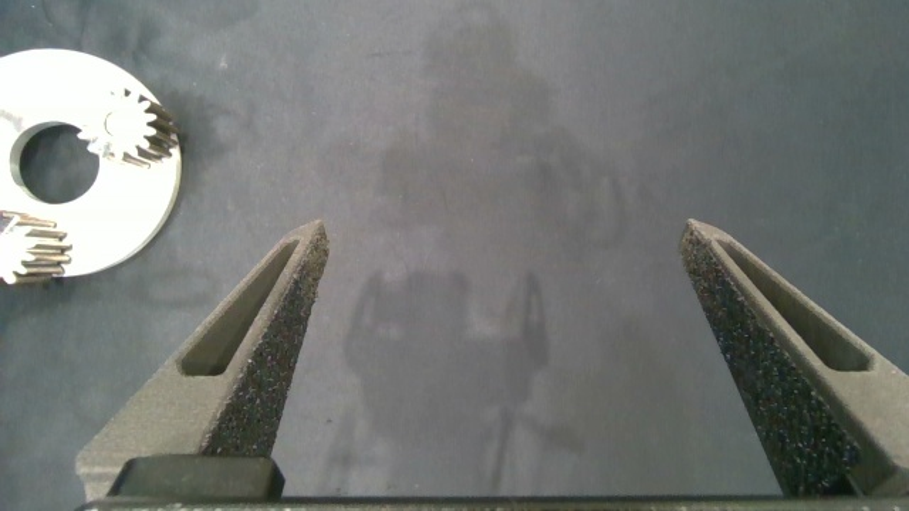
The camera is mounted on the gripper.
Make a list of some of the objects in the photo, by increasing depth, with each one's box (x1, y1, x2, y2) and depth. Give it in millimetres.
- small metal gear: [0, 211, 71, 284]; 257 mm
- small metal gear: [78, 89, 179, 167]; 272 mm
- metal ring plate: [0, 50, 182, 277]; 279 mm

